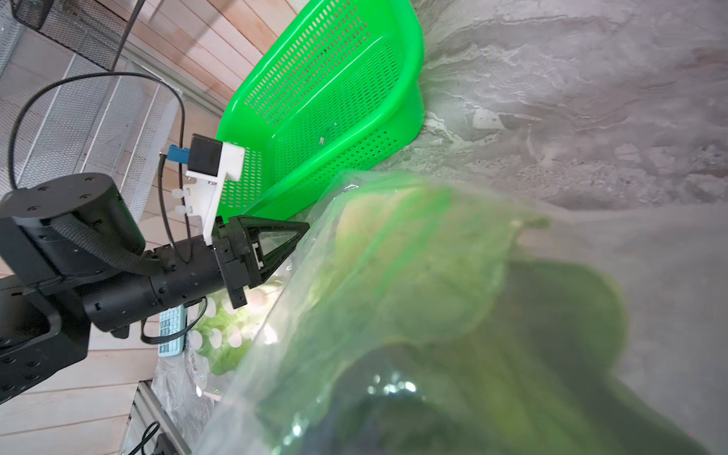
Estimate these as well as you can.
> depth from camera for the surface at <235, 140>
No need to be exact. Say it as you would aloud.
forty-eight centimetres
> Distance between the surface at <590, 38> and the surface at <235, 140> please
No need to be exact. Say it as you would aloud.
fifty centimetres
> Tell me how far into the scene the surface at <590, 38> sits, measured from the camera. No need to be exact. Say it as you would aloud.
twenty-five centimetres
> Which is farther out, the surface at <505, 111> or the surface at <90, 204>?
the surface at <505, 111>
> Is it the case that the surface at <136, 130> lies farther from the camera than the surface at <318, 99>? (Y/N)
Y
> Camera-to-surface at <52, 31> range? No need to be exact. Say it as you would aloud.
forty-two centimetres
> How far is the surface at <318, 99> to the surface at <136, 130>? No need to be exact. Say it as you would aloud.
forty-six centimetres
